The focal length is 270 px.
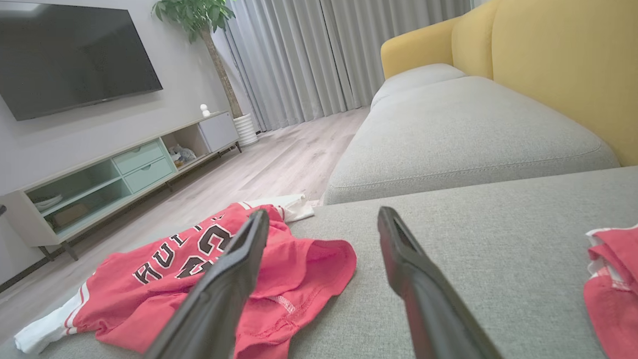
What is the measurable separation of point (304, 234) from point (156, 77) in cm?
289.4

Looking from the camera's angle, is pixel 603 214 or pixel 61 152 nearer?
pixel 603 214

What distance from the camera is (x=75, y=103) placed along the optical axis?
193.0cm

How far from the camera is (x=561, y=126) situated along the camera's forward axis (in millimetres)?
521

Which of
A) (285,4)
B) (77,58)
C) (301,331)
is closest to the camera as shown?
(301,331)

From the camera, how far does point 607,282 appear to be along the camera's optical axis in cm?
16.2

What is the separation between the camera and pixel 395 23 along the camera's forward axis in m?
3.169

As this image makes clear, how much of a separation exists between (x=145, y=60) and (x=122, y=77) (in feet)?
1.068

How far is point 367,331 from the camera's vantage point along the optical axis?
0.202m

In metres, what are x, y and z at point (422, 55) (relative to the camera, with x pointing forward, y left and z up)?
(2.451, -0.922, 1.101)

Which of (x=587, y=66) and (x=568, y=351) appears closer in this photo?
(x=568, y=351)

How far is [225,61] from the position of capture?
146.46 inches

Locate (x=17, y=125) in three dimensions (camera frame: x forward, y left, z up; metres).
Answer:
(1.680, 1.948, 0.356)

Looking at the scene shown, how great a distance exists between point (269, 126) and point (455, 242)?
4049 mm

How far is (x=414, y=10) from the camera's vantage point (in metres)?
3.067

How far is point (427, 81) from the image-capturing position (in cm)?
159.2

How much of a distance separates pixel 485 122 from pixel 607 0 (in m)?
0.287

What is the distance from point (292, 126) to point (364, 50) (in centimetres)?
133.2

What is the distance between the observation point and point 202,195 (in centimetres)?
204.4

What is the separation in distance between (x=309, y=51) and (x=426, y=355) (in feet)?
12.723

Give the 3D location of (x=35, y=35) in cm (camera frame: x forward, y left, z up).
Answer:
(176.2, 189.8, 97.1)

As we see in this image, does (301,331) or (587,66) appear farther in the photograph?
(587,66)

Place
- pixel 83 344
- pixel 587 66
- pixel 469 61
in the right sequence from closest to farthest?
pixel 83 344 → pixel 587 66 → pixel 469 61
